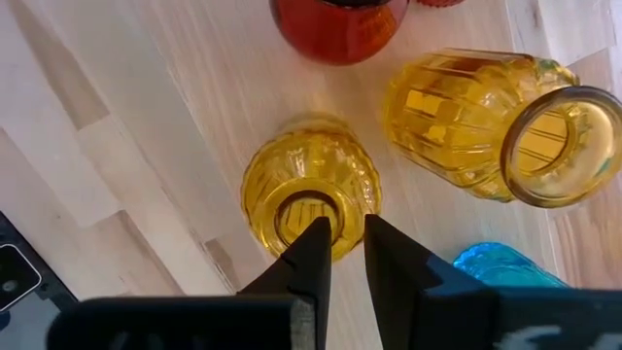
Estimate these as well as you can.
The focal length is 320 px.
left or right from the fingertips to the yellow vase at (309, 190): left
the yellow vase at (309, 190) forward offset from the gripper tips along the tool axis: 13mm
